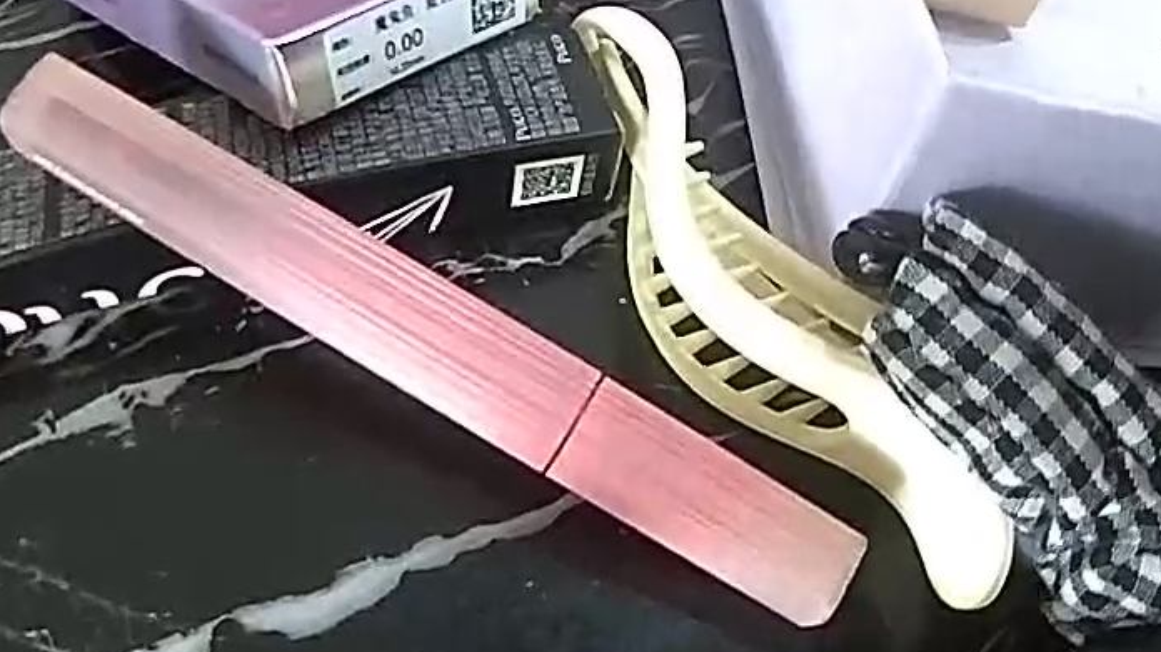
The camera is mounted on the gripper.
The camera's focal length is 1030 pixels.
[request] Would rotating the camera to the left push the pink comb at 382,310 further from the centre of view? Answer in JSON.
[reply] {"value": "no"}
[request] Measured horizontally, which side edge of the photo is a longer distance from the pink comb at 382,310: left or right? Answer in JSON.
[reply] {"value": "right"}
